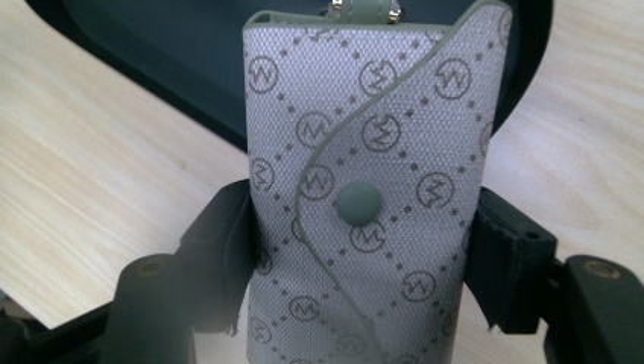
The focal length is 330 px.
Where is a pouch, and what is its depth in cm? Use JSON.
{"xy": [372, 197], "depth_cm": 7.5}
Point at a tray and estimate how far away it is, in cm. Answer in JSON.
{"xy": [183, 53], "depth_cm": 19.2}
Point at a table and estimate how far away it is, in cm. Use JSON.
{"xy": [91, 197], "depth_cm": 21.4}
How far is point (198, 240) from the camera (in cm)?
6.8
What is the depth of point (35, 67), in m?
0.217
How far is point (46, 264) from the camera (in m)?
0.225
